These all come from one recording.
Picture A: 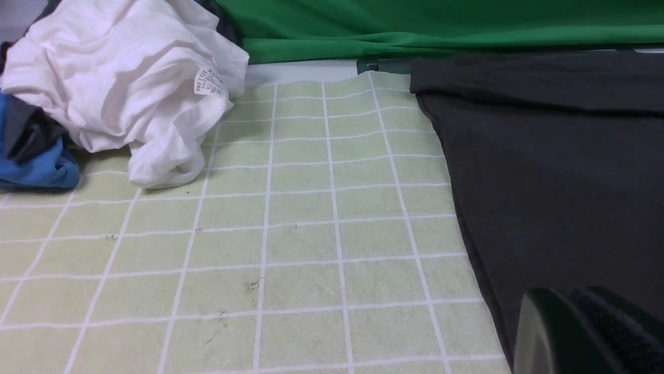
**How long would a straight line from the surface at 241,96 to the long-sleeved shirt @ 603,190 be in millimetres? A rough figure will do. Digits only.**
330

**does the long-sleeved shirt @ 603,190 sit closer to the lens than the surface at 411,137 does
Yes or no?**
yes

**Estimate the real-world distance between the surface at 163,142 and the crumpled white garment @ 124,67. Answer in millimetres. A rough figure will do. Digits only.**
69

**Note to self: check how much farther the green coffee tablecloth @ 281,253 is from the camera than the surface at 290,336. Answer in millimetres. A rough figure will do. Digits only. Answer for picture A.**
56

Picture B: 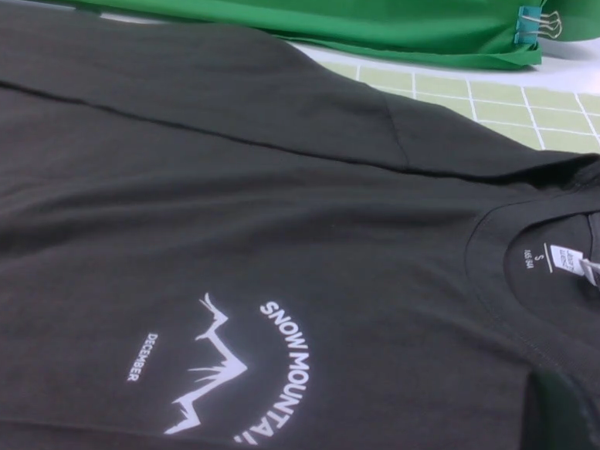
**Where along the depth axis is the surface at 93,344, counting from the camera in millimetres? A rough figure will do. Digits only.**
322

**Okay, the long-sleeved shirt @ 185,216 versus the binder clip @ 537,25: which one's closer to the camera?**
long-sleeved shirt

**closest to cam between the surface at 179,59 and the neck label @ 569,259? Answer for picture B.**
neck label @ 569,259

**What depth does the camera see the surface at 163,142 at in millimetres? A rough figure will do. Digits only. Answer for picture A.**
428

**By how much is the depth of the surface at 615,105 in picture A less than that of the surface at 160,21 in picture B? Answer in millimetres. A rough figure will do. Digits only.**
160

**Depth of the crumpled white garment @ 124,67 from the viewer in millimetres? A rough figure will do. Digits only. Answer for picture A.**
444

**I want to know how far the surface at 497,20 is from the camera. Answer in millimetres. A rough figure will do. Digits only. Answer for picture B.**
629

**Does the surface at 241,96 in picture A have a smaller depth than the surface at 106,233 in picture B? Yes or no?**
no

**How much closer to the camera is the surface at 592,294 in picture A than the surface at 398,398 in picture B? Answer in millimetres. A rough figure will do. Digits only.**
194

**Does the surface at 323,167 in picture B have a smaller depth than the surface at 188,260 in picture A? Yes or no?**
no

